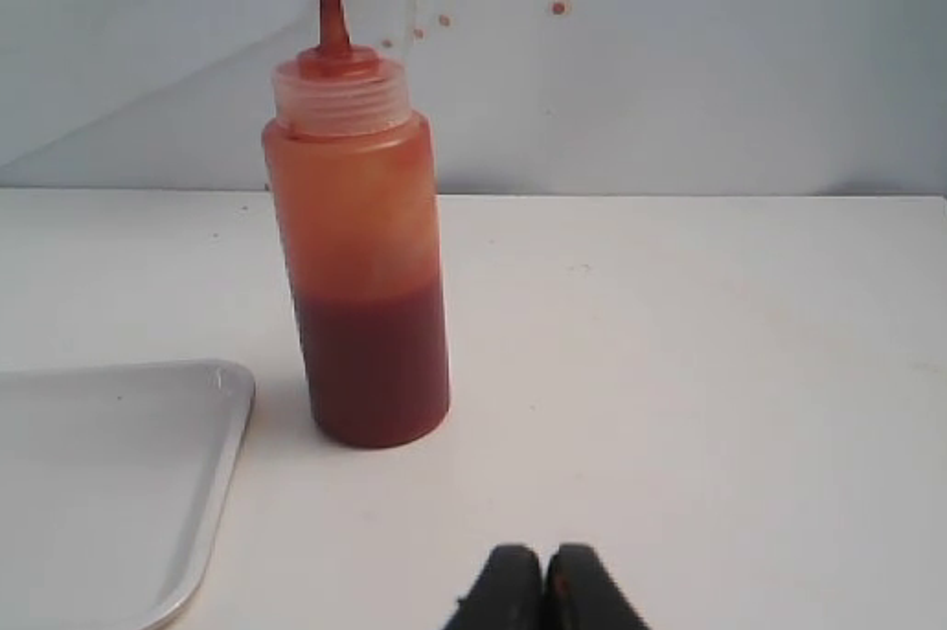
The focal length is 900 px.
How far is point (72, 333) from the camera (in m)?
0.57
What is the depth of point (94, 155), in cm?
78.4
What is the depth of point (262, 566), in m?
0.39
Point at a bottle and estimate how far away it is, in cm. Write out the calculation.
Pixel: (348, 146)
Opposite edges: (281, 237), (437, 209)
Apparent span = √((437 − 281)² + (237 − 209)²) = 158 px
Actual span ≈ 7.2 cm
Distance = focal length × actual span ÷ apparent span = 900 × 7.2 ÷ 158 = 41.0 cm
